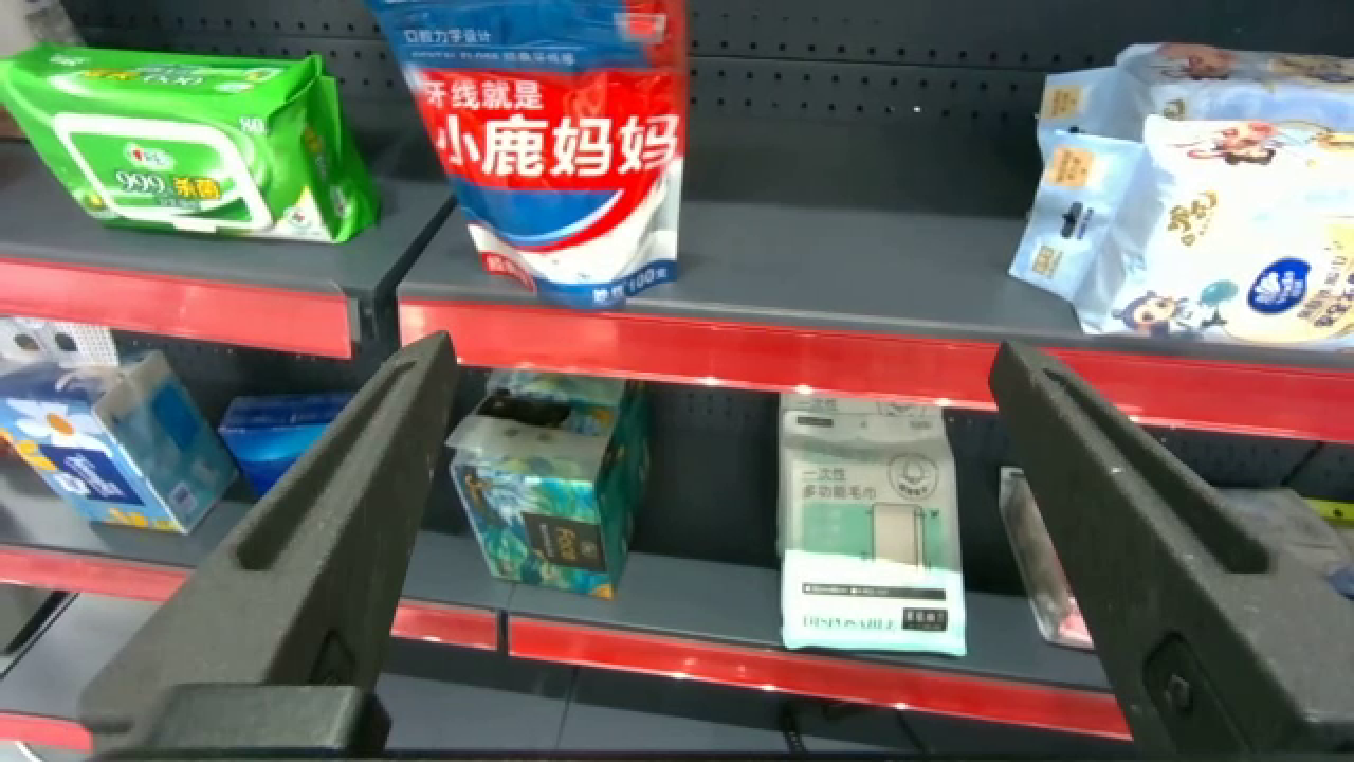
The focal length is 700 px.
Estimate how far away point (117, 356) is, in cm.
71.0
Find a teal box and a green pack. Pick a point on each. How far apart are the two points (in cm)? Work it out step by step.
Teal box: at (106, 426), depth ≈ 68.8 cm
Green pack: at (195, 144), depth ≈ 42.5 cm
Offset in the image plane ≈ 32.9 cm
Depth offset = 68.8 - 42.5 = 26.3 cm
Distance = sqrt(offset in the image plane^2 + depth offset^2) = sqrt(32.9^2 + 26.3^2) = 42.1 cm
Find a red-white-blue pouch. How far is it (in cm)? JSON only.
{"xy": [546, 77], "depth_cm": 35.2}
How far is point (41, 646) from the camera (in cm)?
114.2
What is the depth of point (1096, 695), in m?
0.66
